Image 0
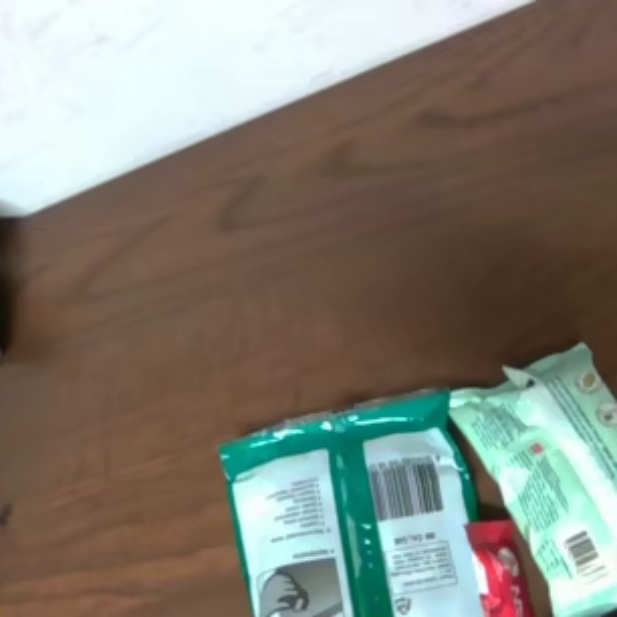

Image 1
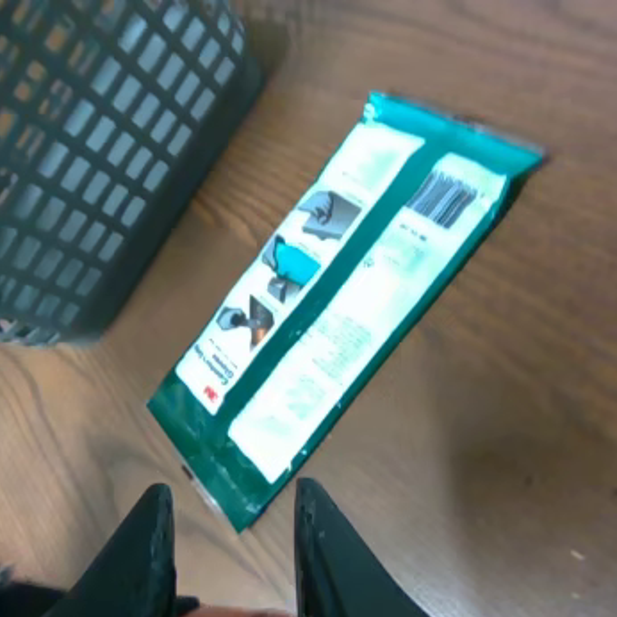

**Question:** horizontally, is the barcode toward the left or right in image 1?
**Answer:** right

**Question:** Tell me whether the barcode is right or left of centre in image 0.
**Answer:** right

